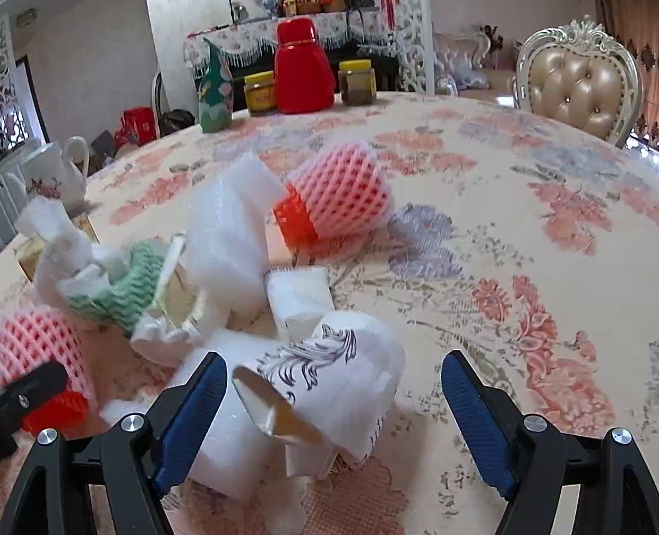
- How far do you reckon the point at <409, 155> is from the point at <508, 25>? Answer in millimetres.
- 3983 millimeters
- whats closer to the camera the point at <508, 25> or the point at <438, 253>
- The point at <438, 253>
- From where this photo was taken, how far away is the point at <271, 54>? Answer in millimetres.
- 2004 millimeters
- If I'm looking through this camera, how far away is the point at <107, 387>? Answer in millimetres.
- 176 millimeters
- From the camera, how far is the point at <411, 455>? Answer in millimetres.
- 131 millimeters
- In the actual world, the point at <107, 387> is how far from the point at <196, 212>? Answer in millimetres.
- 138 millimeters
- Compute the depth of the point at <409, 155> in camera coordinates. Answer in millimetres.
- 417 millimeters
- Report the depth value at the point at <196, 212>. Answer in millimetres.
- 209 millimeters
